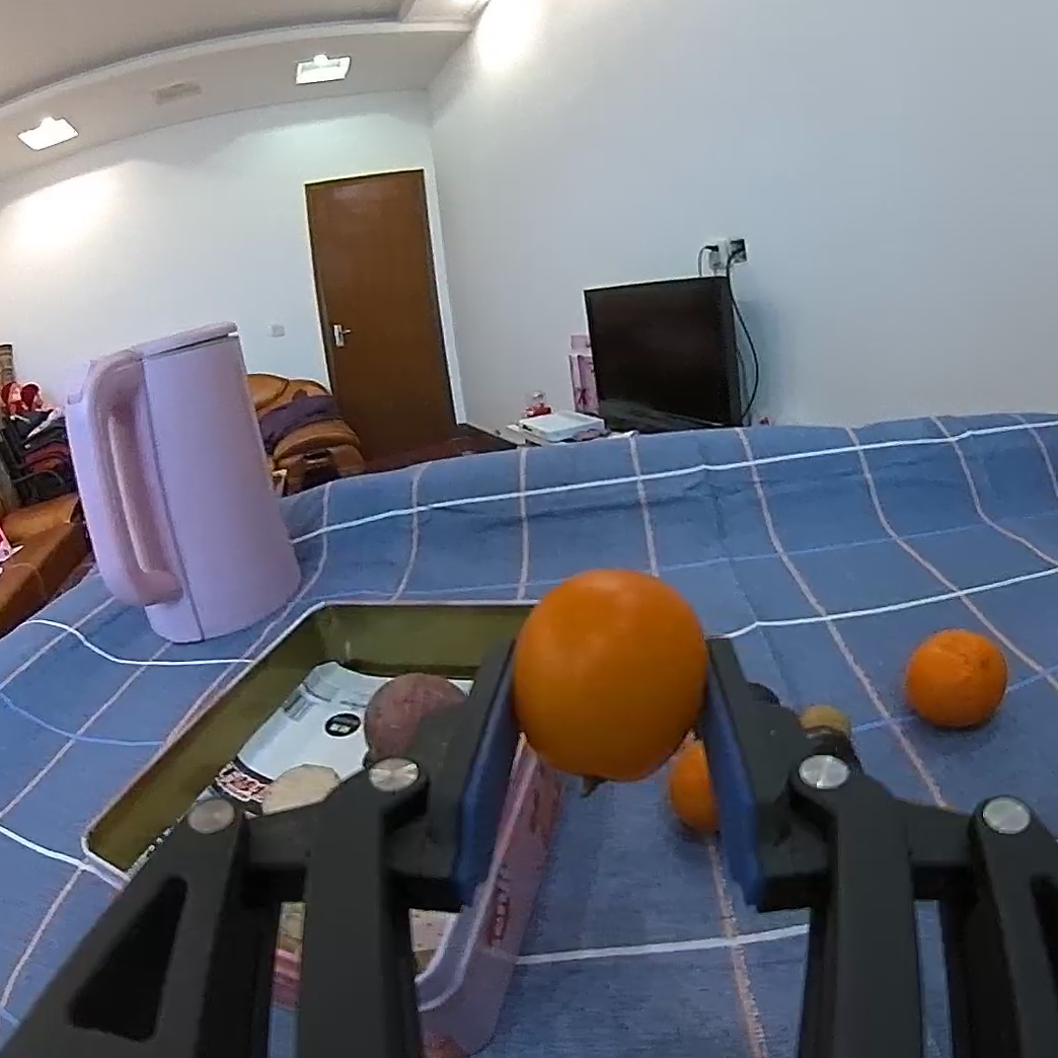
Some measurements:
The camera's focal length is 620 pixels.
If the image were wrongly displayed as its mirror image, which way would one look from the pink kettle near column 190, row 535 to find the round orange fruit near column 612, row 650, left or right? Left
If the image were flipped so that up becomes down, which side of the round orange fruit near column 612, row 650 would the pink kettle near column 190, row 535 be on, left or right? Left
